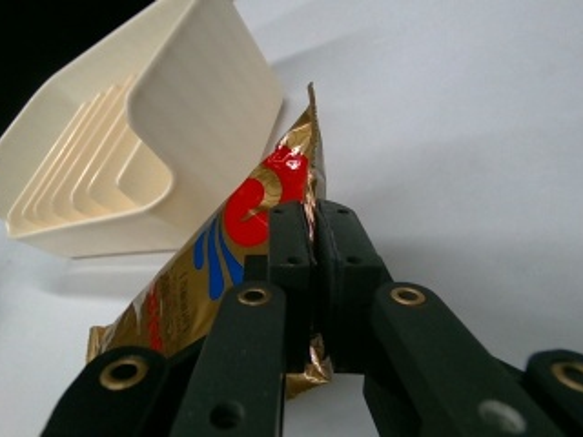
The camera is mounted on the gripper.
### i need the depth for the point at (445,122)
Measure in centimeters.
It's 18.9 cm away.

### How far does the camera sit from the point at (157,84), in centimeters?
I'd say 17.4 cm.

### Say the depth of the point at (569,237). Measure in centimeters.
Somewhere near 13.5 cm.

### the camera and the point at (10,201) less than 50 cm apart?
yep

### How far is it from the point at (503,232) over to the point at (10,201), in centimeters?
Close to 34.4 cm.

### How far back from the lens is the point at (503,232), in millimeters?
The camera is 148 mm from the point at (503,232).

